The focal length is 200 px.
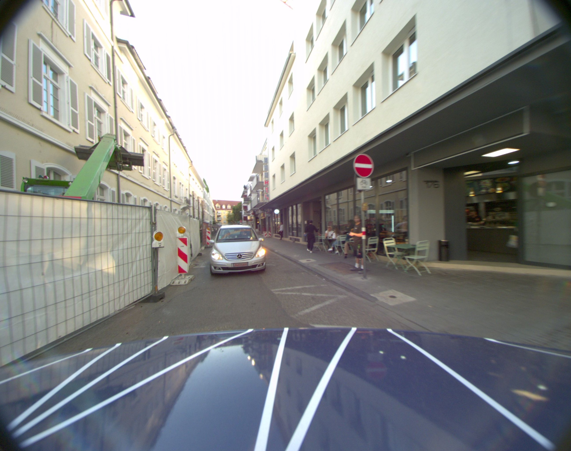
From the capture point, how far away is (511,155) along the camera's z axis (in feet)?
14.8

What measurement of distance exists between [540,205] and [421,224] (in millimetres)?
2573

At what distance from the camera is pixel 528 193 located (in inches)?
202

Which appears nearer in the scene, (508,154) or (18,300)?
(18,300)

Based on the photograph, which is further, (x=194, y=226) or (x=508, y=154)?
(x=194, y=226)

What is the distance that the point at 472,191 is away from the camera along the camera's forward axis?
358 inches

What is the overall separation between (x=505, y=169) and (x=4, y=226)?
10.2 metres

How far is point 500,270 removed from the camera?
5.28 meters

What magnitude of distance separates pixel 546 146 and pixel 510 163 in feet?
4.19

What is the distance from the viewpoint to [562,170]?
15.1ft

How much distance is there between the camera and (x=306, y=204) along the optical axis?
48.4 feet

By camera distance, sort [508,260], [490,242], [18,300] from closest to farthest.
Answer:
1. [18,300]
2. [508,260]
3. [490,242]

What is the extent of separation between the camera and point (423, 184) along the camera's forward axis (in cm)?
573

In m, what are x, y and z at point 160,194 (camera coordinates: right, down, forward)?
(-12.18, -3.23, 19.27)

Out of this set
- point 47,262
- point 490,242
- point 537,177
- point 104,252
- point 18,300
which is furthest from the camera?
point 490,242

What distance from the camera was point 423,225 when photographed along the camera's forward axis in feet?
18.9

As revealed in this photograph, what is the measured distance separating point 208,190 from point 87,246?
74824 millimetres

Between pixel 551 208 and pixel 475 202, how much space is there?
498 cm

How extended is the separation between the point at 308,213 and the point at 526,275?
1104 cm

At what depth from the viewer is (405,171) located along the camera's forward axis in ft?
20.2

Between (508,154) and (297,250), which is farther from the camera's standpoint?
(297,250)

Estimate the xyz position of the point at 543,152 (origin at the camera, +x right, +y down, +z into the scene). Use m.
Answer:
(5.61, -1.65, 4.38)

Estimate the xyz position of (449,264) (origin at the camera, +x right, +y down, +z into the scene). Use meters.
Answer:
(4.66, 1.06, 5.73)
